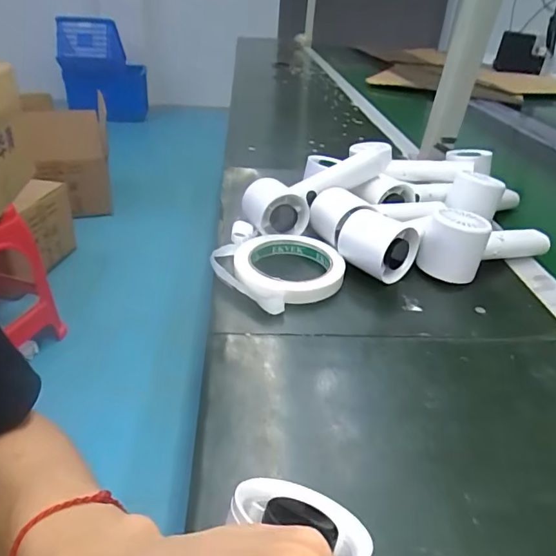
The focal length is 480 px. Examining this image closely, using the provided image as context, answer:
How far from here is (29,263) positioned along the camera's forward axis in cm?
120.6

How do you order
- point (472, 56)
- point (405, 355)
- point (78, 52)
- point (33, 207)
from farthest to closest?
point (78, 52)
point (33, 207)
point (472, 56)
point (405, 355)

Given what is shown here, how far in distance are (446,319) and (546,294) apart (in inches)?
4.74

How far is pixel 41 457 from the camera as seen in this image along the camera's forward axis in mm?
255

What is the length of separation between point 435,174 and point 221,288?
321 millimetres

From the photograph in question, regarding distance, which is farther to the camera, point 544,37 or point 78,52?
point 78,52

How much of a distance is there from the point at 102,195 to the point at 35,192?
1.227 feet

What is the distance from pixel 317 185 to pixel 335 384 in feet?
0.768

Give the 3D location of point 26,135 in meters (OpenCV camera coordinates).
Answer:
(-0.893, -0.506, 1.682)

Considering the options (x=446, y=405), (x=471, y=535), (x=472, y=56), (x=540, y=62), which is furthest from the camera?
(x=540, y=62)

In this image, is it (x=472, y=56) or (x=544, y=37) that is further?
(x=544, y=37)

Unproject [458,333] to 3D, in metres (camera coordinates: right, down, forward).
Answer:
(0.150, 0.046, 0.400)

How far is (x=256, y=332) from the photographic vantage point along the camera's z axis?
0.385m

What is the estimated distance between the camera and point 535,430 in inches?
12.30

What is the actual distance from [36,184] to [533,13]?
1.813 metres

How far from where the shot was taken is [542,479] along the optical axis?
28.7 centimetres

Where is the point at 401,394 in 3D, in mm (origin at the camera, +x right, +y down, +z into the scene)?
(85, 80, 332)

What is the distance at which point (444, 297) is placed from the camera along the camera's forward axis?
17.57 inches

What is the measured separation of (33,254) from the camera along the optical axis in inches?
49.59

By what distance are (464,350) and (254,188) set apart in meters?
0.275

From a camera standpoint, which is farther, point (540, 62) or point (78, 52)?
point (78, 52)

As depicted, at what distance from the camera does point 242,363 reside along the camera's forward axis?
1.157 ft

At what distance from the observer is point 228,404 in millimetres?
322
